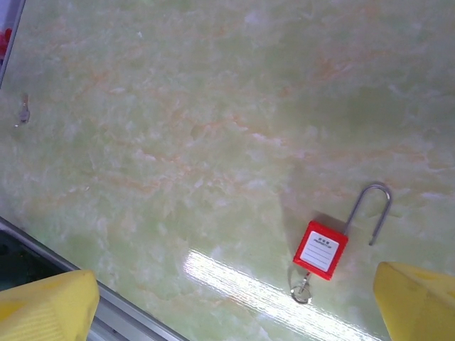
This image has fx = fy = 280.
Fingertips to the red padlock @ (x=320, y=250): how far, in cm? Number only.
19.5

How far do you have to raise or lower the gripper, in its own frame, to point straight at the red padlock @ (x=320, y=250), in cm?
down by 10.8

